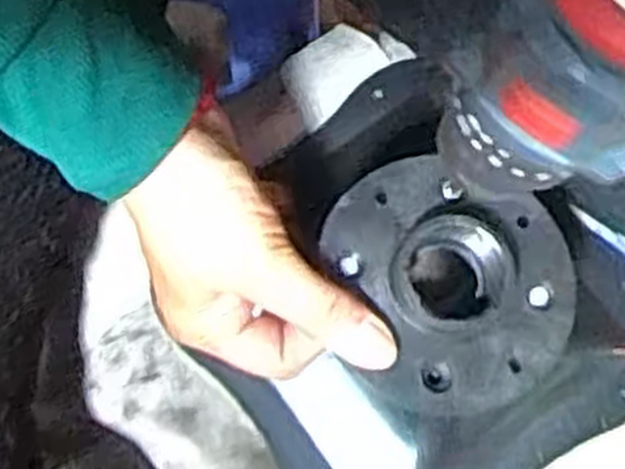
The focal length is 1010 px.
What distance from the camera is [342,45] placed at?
1.609 ft

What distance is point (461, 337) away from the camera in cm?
39.0

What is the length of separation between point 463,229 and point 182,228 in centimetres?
10.3

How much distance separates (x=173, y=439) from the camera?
17.08 inches

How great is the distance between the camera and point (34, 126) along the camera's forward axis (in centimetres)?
34.4

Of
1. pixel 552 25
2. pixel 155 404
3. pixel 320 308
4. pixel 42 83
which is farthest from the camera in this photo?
pixel 155 404

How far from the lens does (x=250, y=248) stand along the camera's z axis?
1.191 ft

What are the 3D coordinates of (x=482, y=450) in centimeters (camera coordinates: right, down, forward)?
(7.0, 8.9, 44.4)

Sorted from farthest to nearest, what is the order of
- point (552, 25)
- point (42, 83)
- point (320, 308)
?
point (320, 308)
point (42, 83)
point (552, 25)

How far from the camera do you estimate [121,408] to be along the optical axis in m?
0.44

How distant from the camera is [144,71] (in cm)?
35.0

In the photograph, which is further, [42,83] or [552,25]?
[42,83]

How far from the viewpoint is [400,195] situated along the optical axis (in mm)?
397

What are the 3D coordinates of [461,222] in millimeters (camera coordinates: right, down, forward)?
(54, -5, 382)

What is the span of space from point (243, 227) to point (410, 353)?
0.08 meters

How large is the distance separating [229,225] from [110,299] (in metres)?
0.11

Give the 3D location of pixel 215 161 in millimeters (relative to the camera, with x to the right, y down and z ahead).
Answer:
(-35, -26, 359)

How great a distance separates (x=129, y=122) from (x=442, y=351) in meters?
0.14

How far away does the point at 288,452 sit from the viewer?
444 mm

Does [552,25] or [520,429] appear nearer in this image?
[552,25]

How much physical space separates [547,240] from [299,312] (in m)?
0.10

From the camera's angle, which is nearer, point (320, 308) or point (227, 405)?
point (320, 308)
